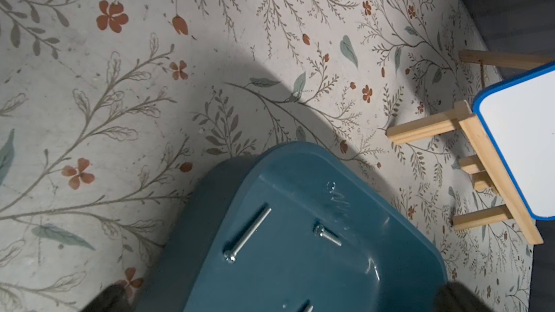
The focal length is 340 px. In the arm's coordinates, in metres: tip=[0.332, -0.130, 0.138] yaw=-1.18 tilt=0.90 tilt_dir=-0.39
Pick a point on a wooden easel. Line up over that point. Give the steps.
Wooden easel: pixel (485, 167)
Where the gripper would land: (131, 228)
Error right in the image ≈ 0.288 m
Error up in the image ≈ 0.023 m
Image right, in the arm's axes = (cos(yaw), sin(yaw)) = (cos(-1.18), sin(-1.18)) = (0.381, -0.925)
Image up, in the arm's axes = (-sin(yaw), cos(yaw)) = (0.925, 0.381)
Move = error right * image right + error up * image up = 0.288 * (0.381, -0.925) + 0.023 * (0.925, 0.381) = (0.131, -0.258) m
New position = tip + move = (0.332, -0.130) + (0.131, -0.258) = (0.463, -0.388) m
Distance to move = sqrt(0.131^2 + (-0.258)^2) = 0.289 m
Lined up to begin with (within 0.02 m)? 0.289 >= 0.02, so no
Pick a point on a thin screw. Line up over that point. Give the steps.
Thin screw: pixel (265, 212)
Where the gripper would land: (131, 228)
Error right in the image ≈ 0.088 m
Error up in the image ≈ -0.002 m
Image right, in the arm's axes = (cos(yaw), sin(yaw)) = (cos(-1.18), sin(-1.18)) = (0.381, -0.925)
Image up, in the arm's axes = (-sin(yaw), cos(yaw)) = (0.925, 0.381)
Move = error right * image right + error up * image up = 0.088 * (0.381, -0.925) + (-0.002) * (0.925, 0.381) = (0.032, -0.082) m
New position = tip + move = (0.332, -0.130) + (0.032, -0.082) = (0.364, -0.212) m
Distance to move = sqrt(0.032^2 + (-0.082)^2) = 0.088 m
Lined up to begin with (within 0.02 m)? 0.088 >= 0.02, so no
